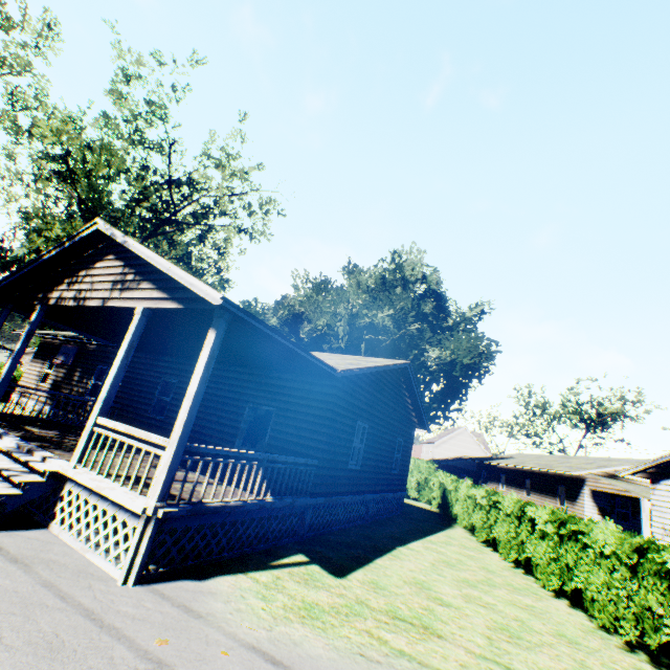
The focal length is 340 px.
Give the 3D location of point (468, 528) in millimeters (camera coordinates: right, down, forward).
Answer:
(6711, 9711, 16844)

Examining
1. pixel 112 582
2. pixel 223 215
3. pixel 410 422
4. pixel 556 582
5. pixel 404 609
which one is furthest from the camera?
pixel 223 215

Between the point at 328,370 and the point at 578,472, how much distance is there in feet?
79.6

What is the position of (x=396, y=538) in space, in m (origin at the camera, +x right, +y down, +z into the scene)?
(2.17, 7.21, 11.87)

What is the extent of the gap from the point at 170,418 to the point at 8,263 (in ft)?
174

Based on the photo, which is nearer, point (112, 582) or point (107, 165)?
point (112, 582)

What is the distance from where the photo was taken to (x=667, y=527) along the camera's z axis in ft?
48.2

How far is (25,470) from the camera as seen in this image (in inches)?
259

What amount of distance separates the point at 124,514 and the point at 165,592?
4.61 feet

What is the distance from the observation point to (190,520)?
593 centimetres

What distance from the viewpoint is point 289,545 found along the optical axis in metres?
8.42

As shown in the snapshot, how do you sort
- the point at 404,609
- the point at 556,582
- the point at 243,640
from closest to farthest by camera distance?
the point at 243,640
the point at 404,609
the point at 556,582

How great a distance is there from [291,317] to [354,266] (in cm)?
1502

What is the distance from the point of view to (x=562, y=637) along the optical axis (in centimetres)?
694

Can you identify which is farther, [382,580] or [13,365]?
[13,365]

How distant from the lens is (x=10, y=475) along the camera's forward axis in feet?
20.0

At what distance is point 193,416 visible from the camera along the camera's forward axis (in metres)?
5.77

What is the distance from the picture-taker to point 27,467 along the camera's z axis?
709 cm

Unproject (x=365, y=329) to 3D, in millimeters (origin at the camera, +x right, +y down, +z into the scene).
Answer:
(3091, -576, 33531)

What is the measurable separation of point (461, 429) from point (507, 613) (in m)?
62.1

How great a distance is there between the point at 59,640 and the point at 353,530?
9.36 metres

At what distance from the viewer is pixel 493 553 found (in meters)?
13.3

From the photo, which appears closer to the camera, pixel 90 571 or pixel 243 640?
pixel 243 640
